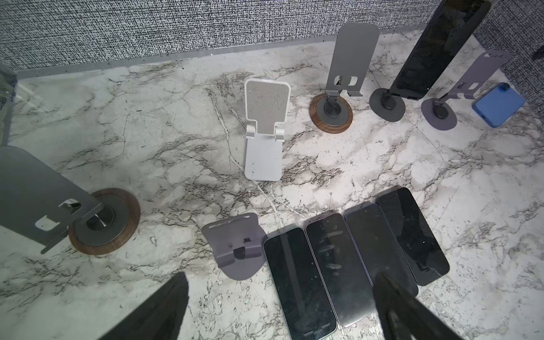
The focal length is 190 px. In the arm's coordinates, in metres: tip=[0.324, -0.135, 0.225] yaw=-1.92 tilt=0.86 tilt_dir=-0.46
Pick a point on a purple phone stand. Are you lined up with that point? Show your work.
Purple phone stand: pixel (235, 236)
Going straight down, the gripper lands at: (261, 265)
Error right in the picture ≈ -0.036 m
Error up in the picture ≈ 0.034 m
Picture right, in the arm's axes = (cos(yaw), sin(yaw)) = (cos(-1.92), sin(-1.92)) = (-0.342, -0.940)
Picture up, in the arm's axes = (-sin(yaw), cos(yaw)) = (0.940, -0.342)
Move = error right × picture right + error up × picture up = -0.036 × (-0.342, -0.940) + 0.034 × (0.940, -0.342) = (0.044, 0.022) m
Target = tip + move = (0.324, -0.135) + (0.044, 0.022) = (0.368, -0.113) m
Length of the move = √(0.044² + 0.022²) = 0.049 m
Lined up (within 0.02 m)? 0.049 ≥ 0.02, so no
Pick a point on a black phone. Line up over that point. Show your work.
Black phone: pixel (308, 313)
Going straight down, the gripper lands at: (261, 265)
Error right in the picture ≈ 0.070 m
Error up in the picture ≈ -0.060 m
Picture right, in the arm's axes = (cos(yaw), sin(yaw)) = (cos(-1.92), sin(-1.92)) = (-0.342, -0.940)
Picture up, in the arm's axes = (-sin(yaw), cos(yaw)) = (0.940, -0.342)
Move = error right × picture right + error up × picture up = 0.070 × (-0.342, -0.940) + (-0.060) × (0.940, -0.342) = (-0.080, -0.045) m
Target = tip + move = (0.324, -0.135) + (-0.080, -0.045) = (0.244, -0.180) m
Length of the move = √((-0.080)² + (-0.045)²) = 0.092 m
Lined up to begin with (within 0.02 m)? 0.092 ≥ 0.02, so no
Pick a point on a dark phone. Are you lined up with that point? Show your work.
Dark phone: pixel (348, 286)
Going straight down, the gripper lands at: (261, 265)
Error right in the picture ≈ 0.135 m
Error up in the picture ≈ -0.029 m
Picture right, in the arm's axes = (cos(yaw), sin(yaw)) = (cos(-1.92), sin(-1.92)) = (-0.342, -0.940)
Picture up, in the arm's axes = (-sin(yaw), cos(yaw)) = (0.940, -0.342)
Move = error right × picture right + error up × picture up = 0.135 × (-0.342, -0.940) + (-0.029) × (0.940, -0.342) = (-0.073, -0.117) m
Target = tip + move = (0.324, -0.135) + (-0.073, -0.117) = (0.251, -0.252) m
Length of the move = √((-0.073)² + (-0.117)²) = 0.138 m
Lined up (within 0.02 m)? 0.138 ≥ 0.02, so no
